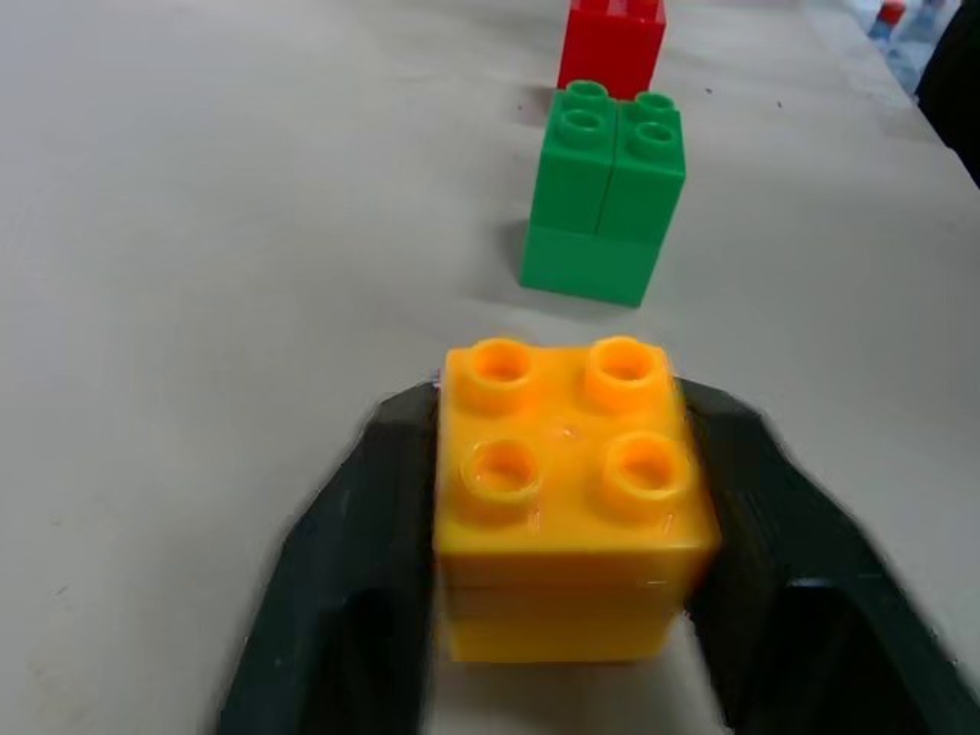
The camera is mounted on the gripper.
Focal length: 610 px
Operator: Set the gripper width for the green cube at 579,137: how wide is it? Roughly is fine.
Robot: 15 millimeters
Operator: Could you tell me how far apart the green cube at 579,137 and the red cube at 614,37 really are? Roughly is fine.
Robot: 83 millimeters
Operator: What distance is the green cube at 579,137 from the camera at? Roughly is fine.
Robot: 130 millimeters
